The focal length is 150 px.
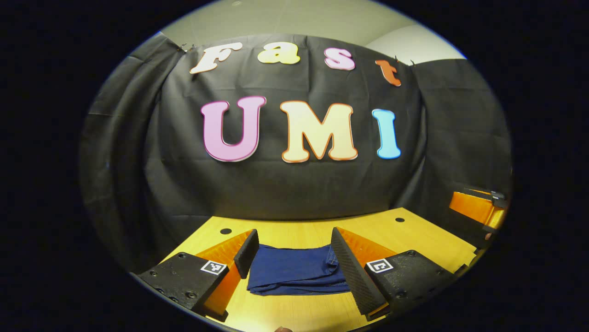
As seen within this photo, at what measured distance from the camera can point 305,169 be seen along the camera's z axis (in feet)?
1.893

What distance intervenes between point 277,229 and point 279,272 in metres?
0.254

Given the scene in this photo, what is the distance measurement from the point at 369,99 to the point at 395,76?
0.356 m

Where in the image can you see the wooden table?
[413, 234]

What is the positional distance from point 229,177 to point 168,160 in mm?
328

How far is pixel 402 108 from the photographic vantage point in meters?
0.575

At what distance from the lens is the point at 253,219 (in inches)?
23.63

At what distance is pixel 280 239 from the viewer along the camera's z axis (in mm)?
462

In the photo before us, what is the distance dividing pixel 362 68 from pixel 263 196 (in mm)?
844

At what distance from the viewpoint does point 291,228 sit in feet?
1.795

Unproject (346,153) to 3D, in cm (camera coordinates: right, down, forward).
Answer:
(21.9, -7.2, 57.7)

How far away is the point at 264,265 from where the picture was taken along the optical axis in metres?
0.304

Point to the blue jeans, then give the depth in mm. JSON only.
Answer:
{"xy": [295, 274], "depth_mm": 269}

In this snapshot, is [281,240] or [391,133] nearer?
[281,240]

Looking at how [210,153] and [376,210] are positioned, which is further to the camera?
[376,210]

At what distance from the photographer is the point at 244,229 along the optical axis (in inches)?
20.52

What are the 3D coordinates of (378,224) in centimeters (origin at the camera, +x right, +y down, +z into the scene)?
(36.1, 27.2, 51.5)

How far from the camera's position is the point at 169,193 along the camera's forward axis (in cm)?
52.0
